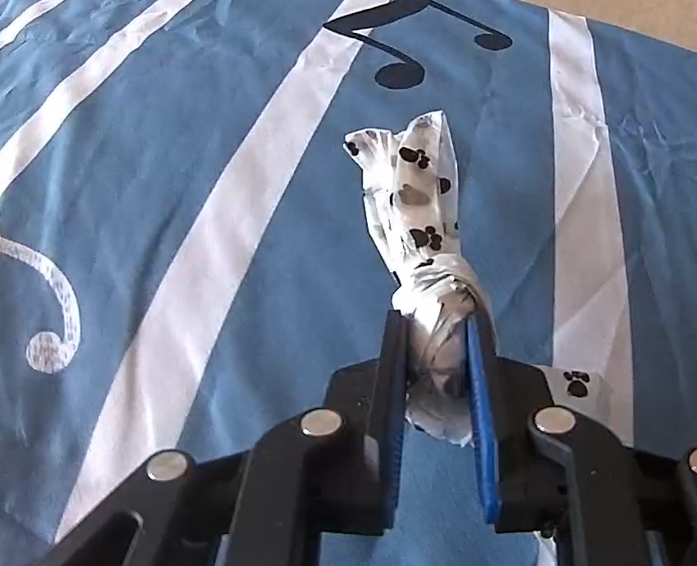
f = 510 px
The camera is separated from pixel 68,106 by 226mm.
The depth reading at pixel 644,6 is 550mm.
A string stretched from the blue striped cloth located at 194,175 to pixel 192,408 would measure 96mm.
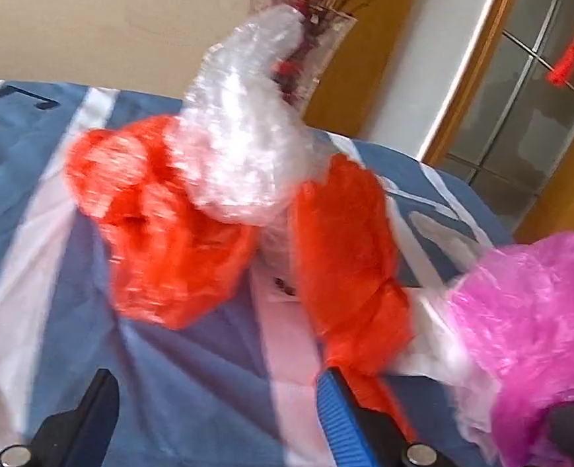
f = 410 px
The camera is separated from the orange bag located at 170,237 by 155mm.
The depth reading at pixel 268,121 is 171mm.
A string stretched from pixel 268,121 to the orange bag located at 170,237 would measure 65mm.
